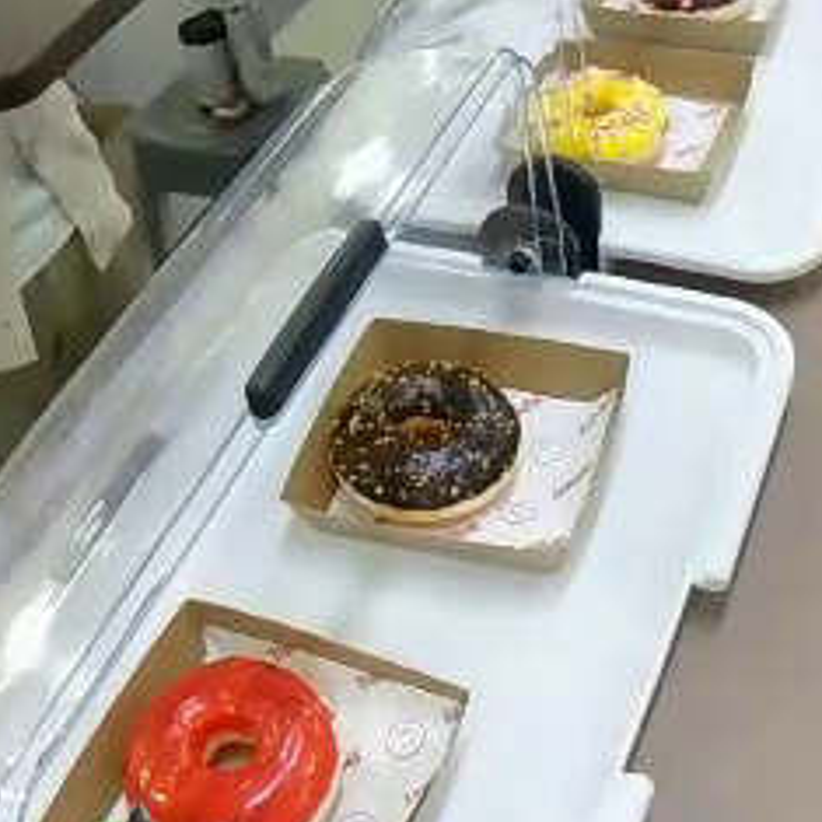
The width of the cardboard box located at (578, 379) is 14.4 centimetres.
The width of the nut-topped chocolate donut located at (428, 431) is 9.2 centimetres.
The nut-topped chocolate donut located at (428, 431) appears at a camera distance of 61.6 centimetres.
